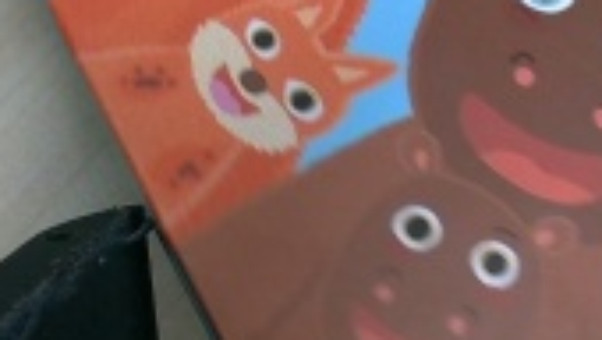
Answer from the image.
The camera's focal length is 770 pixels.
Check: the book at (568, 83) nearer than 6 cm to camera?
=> No.
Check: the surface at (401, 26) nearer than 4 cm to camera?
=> No.
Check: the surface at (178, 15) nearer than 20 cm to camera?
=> Yes.
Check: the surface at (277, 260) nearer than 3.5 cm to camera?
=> No.
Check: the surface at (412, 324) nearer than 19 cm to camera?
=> Yes.
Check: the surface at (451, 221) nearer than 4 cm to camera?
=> No.
